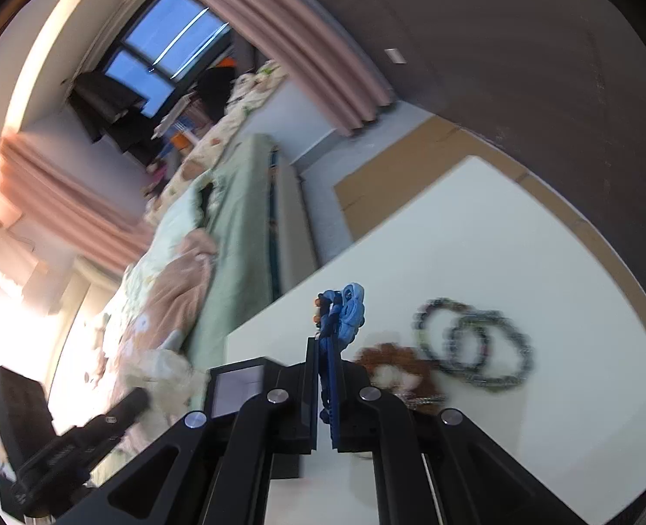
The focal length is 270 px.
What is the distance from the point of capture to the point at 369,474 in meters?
0.161

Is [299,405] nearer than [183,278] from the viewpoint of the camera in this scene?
Yes

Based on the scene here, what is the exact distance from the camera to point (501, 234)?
195 mm

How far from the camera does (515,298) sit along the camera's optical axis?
163 mm

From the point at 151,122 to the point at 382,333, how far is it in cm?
268.7

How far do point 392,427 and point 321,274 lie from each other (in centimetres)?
27.4

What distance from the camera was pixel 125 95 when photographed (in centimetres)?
145.2

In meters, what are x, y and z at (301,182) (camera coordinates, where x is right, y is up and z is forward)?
(-0.141, 0.523, 1.684)

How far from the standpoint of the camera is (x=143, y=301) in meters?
0.908

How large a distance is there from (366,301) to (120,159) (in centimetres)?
285.8

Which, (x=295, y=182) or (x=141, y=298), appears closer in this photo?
(x=141, y=298)

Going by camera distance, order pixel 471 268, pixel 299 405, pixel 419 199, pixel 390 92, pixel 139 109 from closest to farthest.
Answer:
pixel 299 405 → pixel 471 268 → pixel 419 199 → pixel 390 92 → pixel 139 109

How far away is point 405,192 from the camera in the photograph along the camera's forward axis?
3.282 ft

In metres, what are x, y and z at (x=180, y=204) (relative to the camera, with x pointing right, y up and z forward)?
(-0.561, 0.235, 0.933)

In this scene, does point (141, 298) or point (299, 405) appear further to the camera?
point (141, 298)

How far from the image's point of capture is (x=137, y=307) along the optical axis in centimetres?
96.5

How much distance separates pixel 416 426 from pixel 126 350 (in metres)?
0.800

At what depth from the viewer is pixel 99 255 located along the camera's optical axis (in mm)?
1777

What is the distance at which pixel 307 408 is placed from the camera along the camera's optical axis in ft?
0.256

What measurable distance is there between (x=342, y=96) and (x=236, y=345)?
4.845 feet

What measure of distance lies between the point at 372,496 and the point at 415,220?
0.885ft

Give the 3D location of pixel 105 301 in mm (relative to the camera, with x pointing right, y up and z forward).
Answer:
(-2062, -341, 1880)

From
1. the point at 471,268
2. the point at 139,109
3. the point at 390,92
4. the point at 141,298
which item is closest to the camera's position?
the point at 471,268
